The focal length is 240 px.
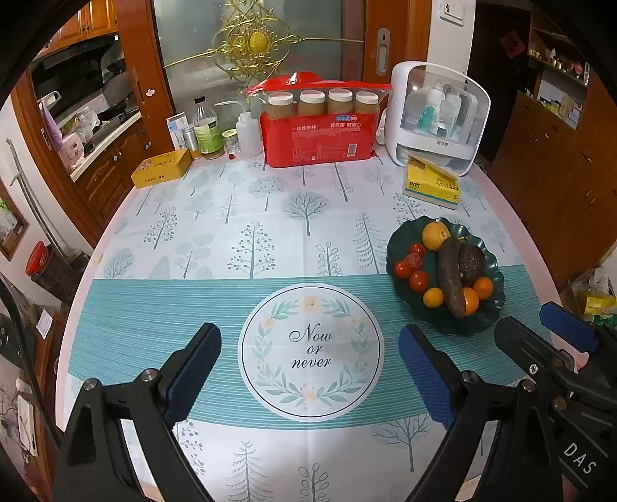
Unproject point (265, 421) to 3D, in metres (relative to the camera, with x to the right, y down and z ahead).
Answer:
(-0.053, 0.203, 0.249)

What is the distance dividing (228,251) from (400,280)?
11.57 inches

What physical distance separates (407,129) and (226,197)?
45.6cm

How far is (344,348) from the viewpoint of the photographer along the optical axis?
12.01 inches

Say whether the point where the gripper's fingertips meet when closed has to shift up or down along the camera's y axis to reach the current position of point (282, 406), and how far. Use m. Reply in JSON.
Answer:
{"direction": "down", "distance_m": 0.150}

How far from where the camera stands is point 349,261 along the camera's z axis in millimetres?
390

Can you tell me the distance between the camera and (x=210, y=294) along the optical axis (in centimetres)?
35.8

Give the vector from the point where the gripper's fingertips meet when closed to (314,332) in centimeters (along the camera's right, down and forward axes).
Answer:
(1.0, 6.4, 19.0)

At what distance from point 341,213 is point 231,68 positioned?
54.4cm

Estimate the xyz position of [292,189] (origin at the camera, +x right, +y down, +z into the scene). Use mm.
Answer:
(-31, -158, 505)

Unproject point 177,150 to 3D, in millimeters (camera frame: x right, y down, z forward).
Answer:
(-413, -357, 616)

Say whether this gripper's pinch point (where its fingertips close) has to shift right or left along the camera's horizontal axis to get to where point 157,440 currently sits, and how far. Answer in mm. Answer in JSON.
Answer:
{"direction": "left", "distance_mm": 41}

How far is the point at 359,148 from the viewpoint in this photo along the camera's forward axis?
544 mm

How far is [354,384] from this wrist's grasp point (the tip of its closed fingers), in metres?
0.201

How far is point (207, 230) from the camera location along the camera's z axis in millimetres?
442

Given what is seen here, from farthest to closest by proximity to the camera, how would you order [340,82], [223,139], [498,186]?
1. [498,186]
2. [223,139]
3. [340,82]

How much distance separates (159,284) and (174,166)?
1.176 feet

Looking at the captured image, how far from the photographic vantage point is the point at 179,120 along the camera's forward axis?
55.9 centimetres

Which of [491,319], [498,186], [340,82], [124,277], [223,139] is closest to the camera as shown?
[491,319]

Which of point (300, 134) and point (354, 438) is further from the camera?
point (300, 134)

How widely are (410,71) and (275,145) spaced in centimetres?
36.8

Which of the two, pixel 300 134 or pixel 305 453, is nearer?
pixel 305 453

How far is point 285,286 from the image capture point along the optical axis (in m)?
0.365

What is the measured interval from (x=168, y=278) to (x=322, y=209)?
32.3cm

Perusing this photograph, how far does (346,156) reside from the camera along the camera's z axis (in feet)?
1.828

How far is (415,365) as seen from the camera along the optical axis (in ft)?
0.295

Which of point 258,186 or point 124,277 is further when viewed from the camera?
point 258,186
